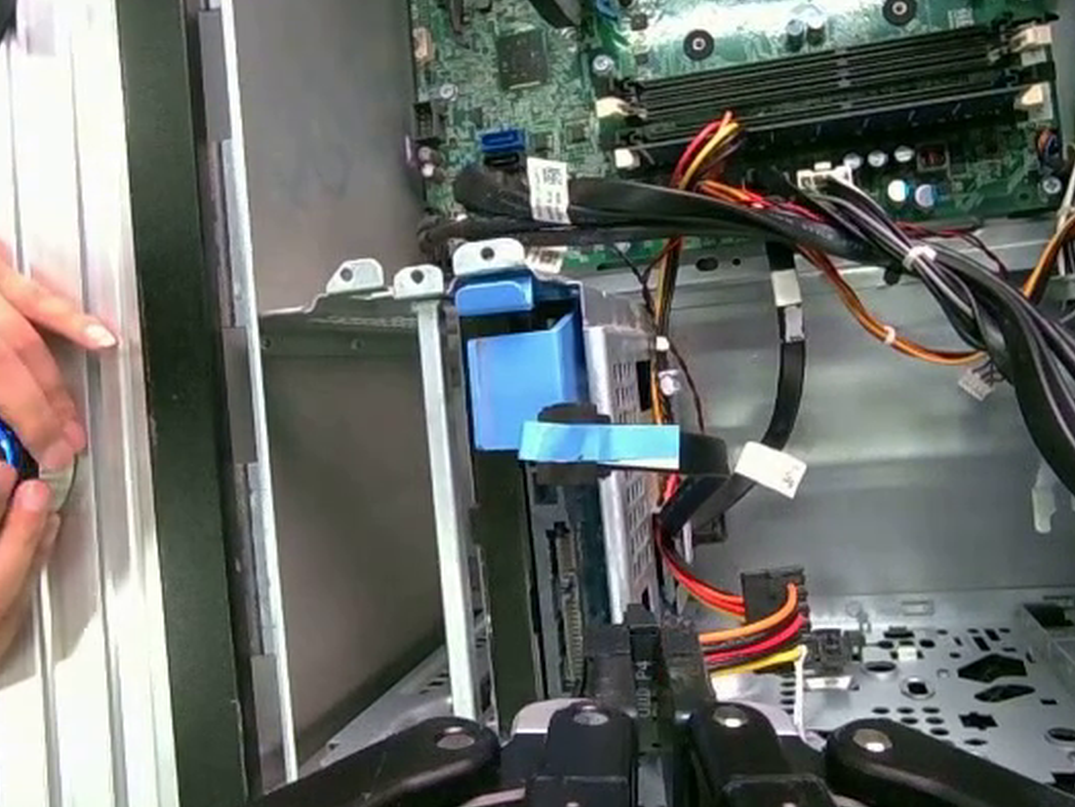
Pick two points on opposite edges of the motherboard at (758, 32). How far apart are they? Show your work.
Real size ~ 23.9 cm
Opposite edges: (413, 32), (1049, 32)
Apparent size = 1049 - 413 = 636 px
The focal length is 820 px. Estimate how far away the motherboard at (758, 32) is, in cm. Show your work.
Distance = focal length * real size / apparent size = 820 * 23.9 / 636 = 30.8 cm
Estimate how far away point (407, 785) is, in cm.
9.3
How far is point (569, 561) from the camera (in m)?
0.190
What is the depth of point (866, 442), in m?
0.318
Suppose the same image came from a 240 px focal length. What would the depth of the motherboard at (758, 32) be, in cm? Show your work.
Distance = focal length * real size / apparent size = 240 * 23.9 / 636 = 9.0 cm
